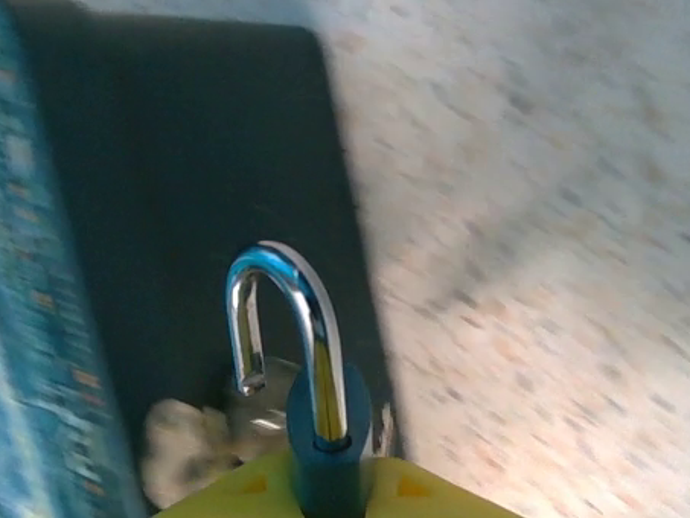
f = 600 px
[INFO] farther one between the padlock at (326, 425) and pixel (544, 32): pixel (544, 32)
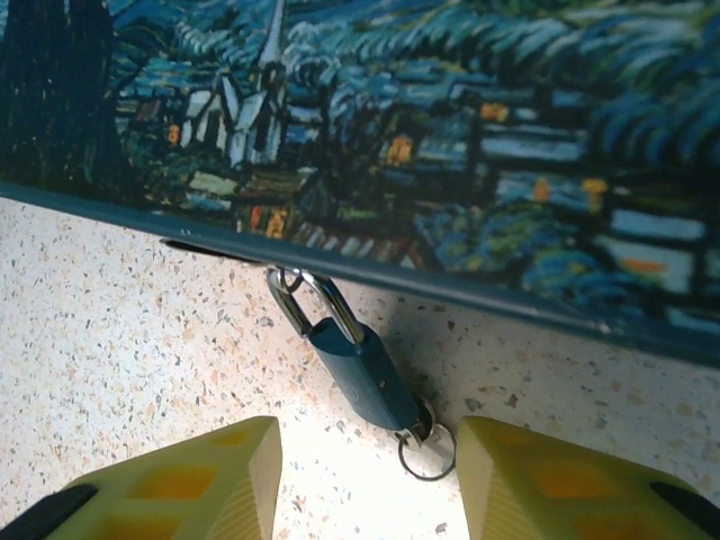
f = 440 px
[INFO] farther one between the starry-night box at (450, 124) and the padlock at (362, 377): padlock
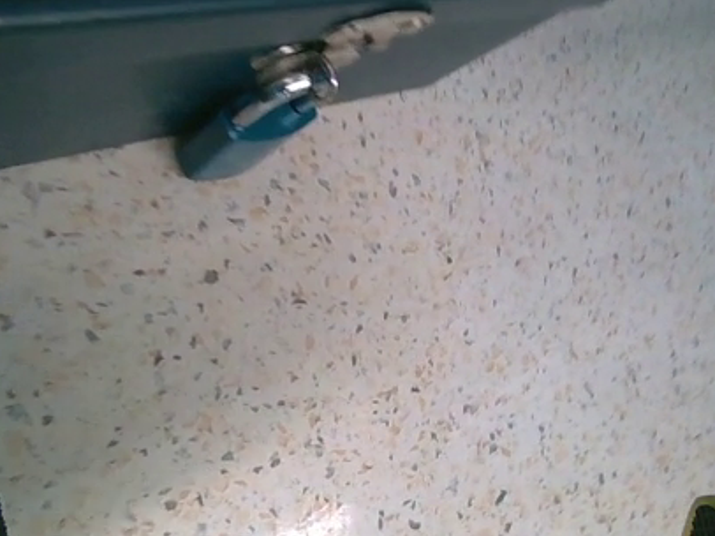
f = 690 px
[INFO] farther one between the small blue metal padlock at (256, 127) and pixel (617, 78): pixel (617, 78)
